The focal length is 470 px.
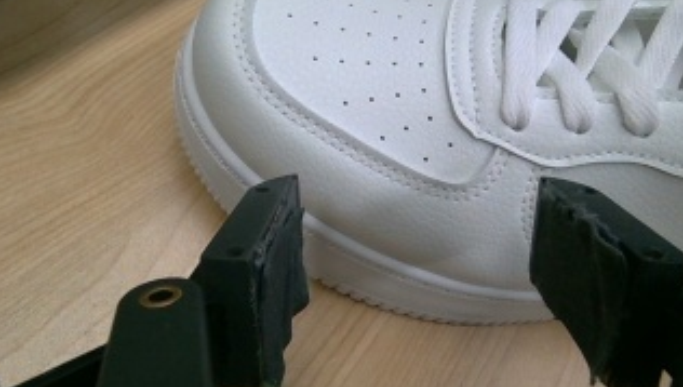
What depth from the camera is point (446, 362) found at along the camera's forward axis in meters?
0.156

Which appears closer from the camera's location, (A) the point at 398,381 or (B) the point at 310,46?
(B) the point at 310,46

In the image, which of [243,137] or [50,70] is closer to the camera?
[243,137]

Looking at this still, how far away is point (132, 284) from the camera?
14.4cm

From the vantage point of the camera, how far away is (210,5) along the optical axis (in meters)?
0.135

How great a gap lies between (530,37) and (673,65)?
4.1 centimetres

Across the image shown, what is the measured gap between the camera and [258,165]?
120mm

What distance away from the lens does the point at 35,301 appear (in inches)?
5.34

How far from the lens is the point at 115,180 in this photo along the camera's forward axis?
15.7cm

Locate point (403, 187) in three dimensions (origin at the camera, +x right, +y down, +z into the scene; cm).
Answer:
(1.6, -0.2, 12.4)

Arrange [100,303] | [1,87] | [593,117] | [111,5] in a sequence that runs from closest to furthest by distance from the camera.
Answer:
[593,117] < [100,303] < [1,87] < [111,5]

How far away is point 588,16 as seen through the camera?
131 millimetres

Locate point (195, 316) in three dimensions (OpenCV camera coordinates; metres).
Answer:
(-0.020, 0.017, 0.065)

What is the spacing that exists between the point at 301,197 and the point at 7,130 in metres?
0.104

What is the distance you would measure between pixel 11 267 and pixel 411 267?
11.4cm

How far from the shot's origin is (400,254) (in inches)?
5.22

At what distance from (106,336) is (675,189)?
15.4 cm

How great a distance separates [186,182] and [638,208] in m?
0.136

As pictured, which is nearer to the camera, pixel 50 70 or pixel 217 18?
pixel 217 18

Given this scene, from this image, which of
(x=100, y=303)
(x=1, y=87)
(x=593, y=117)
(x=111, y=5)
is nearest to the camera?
(x=593, y=117)

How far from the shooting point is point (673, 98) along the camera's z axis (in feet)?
0.380

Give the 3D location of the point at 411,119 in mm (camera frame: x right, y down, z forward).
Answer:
(19, -19, 124)
